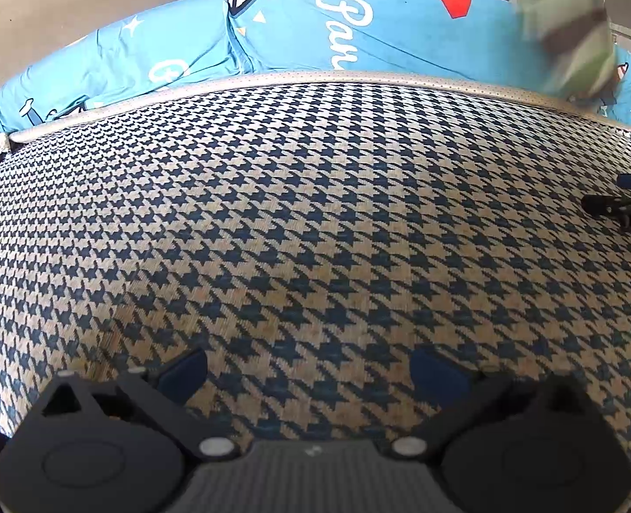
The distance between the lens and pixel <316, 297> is 0.19 meters.
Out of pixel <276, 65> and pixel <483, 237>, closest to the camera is pixel <483, 237>.
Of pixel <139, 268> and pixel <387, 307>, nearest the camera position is pixel <387, 307>.
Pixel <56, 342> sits 0.17 meters from the camera.
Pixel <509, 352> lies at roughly 0.15 meters from the camera.
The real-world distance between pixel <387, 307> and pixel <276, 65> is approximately 0.42 meters.
